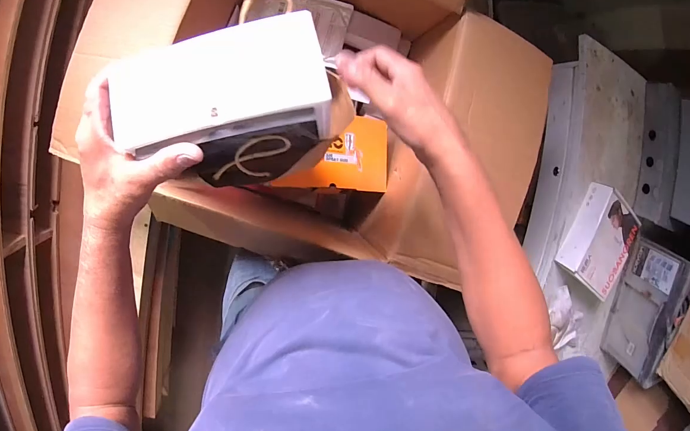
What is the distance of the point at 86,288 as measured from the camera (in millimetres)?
267

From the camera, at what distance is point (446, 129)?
0.308 m

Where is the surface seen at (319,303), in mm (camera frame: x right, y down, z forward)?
(-23, 82, 336)

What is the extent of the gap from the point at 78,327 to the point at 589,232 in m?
0.918

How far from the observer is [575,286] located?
0.800m

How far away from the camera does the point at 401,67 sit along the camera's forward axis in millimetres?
327

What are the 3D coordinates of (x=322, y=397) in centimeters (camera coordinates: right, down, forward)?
(-1.2, 13.3, 24.5)

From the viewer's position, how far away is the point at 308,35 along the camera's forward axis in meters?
0.234

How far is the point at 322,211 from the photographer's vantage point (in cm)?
76.1

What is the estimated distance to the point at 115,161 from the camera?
24.0 centimetres

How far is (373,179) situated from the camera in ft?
2.037

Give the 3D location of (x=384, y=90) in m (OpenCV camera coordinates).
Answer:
(0.037, -0.107, 0.302)

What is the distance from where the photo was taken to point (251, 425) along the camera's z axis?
0.222 metres

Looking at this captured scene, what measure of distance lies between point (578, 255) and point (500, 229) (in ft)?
1.731
